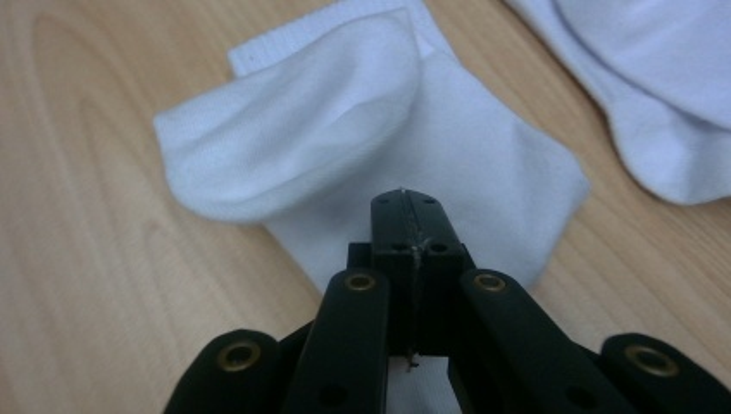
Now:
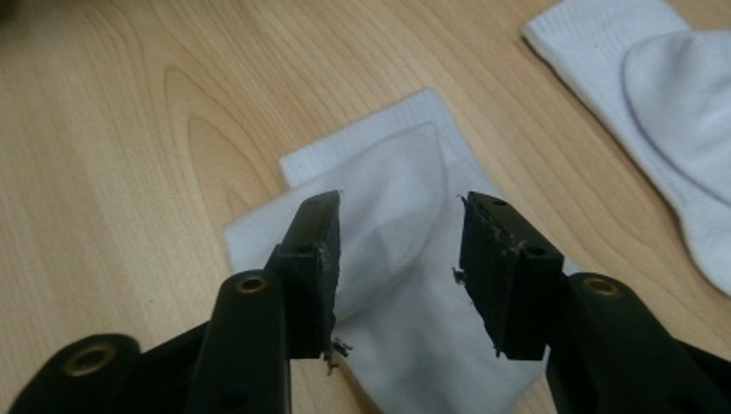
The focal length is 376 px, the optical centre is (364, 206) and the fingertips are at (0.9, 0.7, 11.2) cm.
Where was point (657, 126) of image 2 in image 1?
[582, 16]
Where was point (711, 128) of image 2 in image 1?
[639, 16]
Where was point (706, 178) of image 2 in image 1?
[634, 71]
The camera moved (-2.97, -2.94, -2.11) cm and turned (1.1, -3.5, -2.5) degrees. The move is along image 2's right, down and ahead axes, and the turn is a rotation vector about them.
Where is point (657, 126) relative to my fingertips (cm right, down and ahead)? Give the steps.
In image 1: (582, 16)
Lens distortion: small
With the camera's turn undone = (582, 16) rotated by (-1.1, 3.5, 2.5) degrees = (620, 28)
Disparity in y = 28 - 126 = -98 px
Pixels from centre = 28 - 206 = -178 px
Depth = (focal length × move down - pixels from centre × move ahead) / disparity = (376 × (-2.94) - (-178) × (-2.11)) / (-98) = (-1105.44 - 375.58) / (-98) = -1481.02 / (-98) = 15.1 cm
Right of the camera ≈ 11.9 cm
Down from the camera ≈ -3.3 cm
From the fingertips = (right, down, depth) - fingertips = (11.9, -3.3, 15.1) - (0.9, 0.7, 11.2) = (11.0, -4.0, 3.9) cm
Between the fingers? no
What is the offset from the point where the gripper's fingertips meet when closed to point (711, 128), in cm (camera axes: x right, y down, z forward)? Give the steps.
In image 1: (639, 16)
Lens distortion: small
With the camera's turn undone = (639, 16) rotated by (-1.1, 3.5, 2.5) degrees = (681, 29)
Disparity in y = 29 - 128 = -99 px
Pixels from centre = 29 - 206 = -177 px
Depth = (focal length × move down - pixels from centre × move ahead) / disparity = (376 × (-2.94) - (-177) × (-2.11)) / (-99) = (-1105.44 - 373.47) / (-99) = -1478.91 / (-99) = 14.9 cm
Right of the camera = (x - centre x) × depth / focal length = (711 - 364) × 14.9 / 376 = 13.8 cm
Down from the camera = (y - centre y) × depth / focal length = (128 - 206) × 14.9 / 376 = -3.1 cm
From the fingertips = (right, down, depth) - fingertips = (13.8, -3.1, 14.9) - (0.9, 0.7, 11.2) = (12.9, -3.8, 3.7) cm
Between the fingers? no
